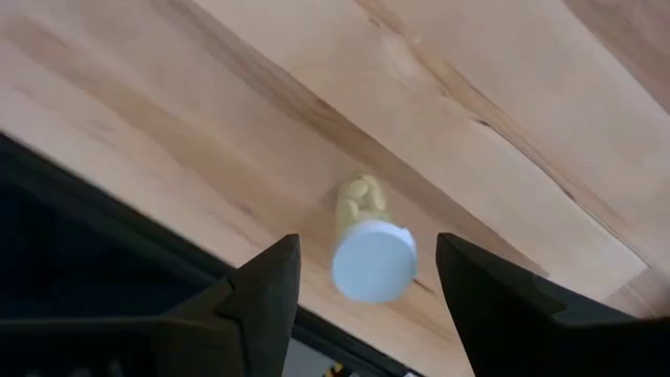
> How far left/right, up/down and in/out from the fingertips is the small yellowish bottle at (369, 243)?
You'd move 0.2 centimeters to the left, 0.6 centimeters up and 0.8 centimeters back.
